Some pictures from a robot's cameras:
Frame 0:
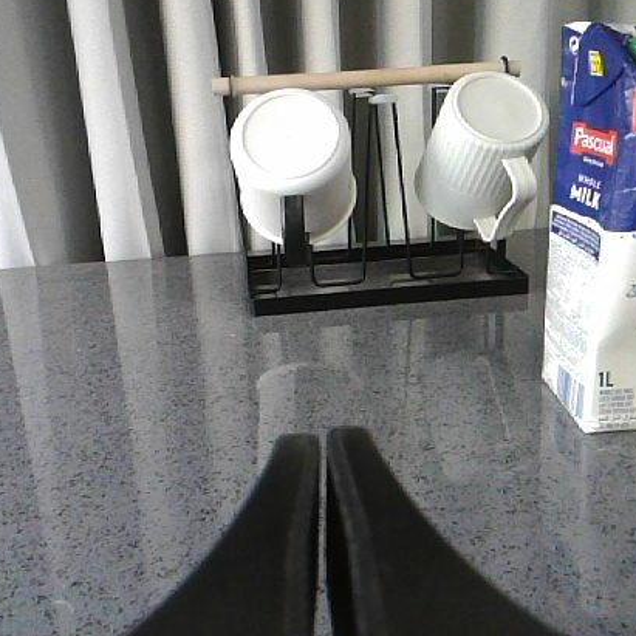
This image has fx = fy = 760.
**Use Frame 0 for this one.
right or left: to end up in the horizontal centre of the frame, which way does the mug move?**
Left.

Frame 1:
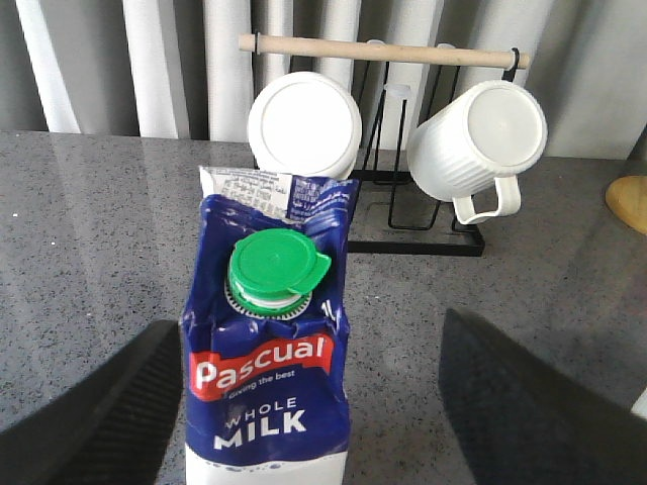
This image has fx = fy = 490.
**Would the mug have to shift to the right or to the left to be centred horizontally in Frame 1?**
Left.

